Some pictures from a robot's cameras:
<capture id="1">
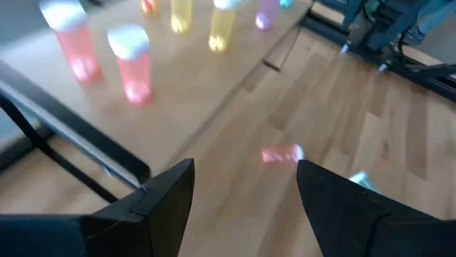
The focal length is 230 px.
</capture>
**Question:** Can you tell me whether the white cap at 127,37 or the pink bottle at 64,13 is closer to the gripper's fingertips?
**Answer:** white cap

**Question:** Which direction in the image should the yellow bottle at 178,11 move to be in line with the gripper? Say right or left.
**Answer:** right

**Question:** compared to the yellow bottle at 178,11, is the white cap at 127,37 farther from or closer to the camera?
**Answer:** closer

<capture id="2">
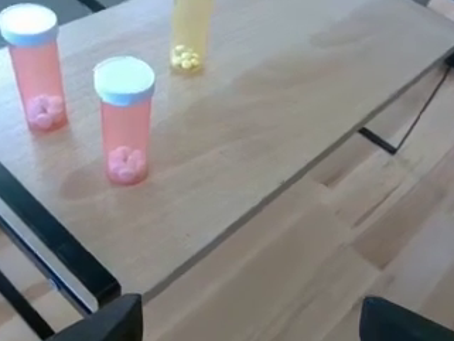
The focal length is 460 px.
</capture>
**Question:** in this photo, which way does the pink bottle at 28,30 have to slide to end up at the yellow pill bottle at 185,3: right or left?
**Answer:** right

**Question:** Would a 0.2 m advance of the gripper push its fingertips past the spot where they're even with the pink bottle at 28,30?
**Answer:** yep

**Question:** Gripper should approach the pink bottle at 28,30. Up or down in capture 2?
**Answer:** up

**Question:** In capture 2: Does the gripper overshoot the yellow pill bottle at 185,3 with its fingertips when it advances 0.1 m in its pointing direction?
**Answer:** nope

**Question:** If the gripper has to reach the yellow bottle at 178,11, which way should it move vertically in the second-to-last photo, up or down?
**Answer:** up

